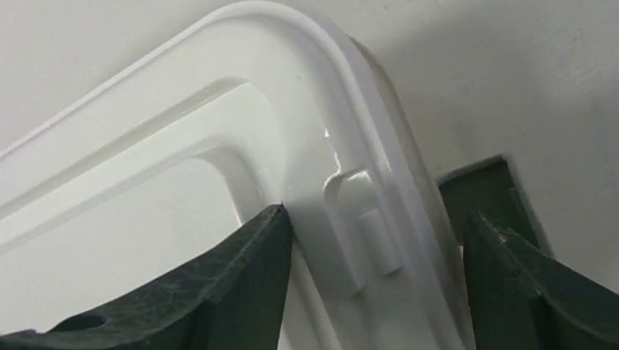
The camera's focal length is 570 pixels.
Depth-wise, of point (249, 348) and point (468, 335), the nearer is point (249, 348).
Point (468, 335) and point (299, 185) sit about 6 cm from each other.
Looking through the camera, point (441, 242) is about 14 cm away.
